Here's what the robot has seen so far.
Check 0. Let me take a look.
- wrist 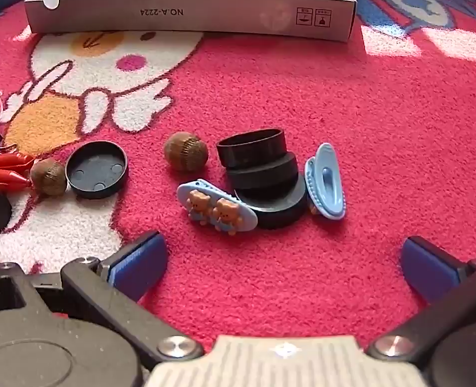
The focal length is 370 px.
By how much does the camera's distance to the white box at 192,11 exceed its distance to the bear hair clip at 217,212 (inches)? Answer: 4.2 inches
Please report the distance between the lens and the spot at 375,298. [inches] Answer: 5.3 inches
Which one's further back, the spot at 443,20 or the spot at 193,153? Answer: The spot at 443,20
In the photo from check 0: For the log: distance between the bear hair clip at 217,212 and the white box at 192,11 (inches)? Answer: 7.2 inches
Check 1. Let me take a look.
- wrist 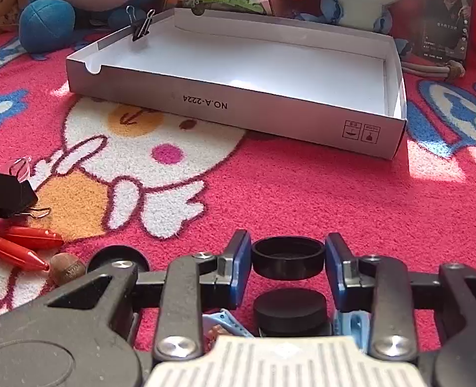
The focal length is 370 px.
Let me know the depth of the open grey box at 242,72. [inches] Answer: 14.3 inches
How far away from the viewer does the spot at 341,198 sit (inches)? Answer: 9.0 inches
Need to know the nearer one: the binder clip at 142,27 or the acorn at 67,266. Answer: The acorn
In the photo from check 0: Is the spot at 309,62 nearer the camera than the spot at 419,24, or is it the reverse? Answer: The spot at 309,62
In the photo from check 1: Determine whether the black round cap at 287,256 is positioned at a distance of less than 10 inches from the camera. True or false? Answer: True
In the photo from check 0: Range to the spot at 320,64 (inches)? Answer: 9.5 inches
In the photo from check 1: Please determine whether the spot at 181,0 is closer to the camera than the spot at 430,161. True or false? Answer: False
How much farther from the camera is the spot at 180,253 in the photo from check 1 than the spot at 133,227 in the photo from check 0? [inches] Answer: 1.3 inches
